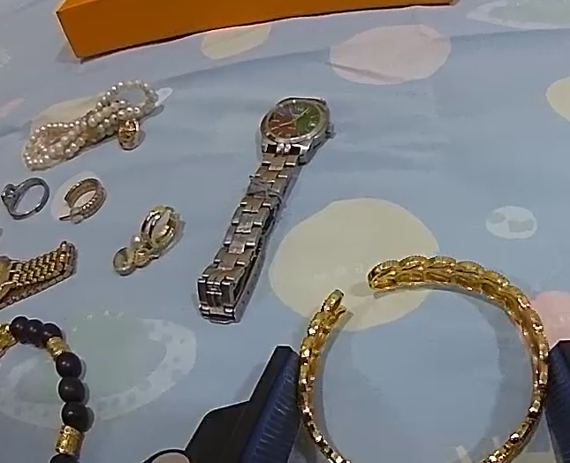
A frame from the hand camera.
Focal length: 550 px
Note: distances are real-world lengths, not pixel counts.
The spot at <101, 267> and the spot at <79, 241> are 0.02m apart.
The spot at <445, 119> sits 0.18m from the camera.
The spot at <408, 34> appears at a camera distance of 0.22m.
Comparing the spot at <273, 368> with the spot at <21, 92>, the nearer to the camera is the spot at <273, 368>.
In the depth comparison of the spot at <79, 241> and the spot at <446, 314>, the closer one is the spot at <446, 314>.
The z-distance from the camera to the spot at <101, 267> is 0.18m.
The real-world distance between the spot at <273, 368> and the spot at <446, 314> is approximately 0.05m.
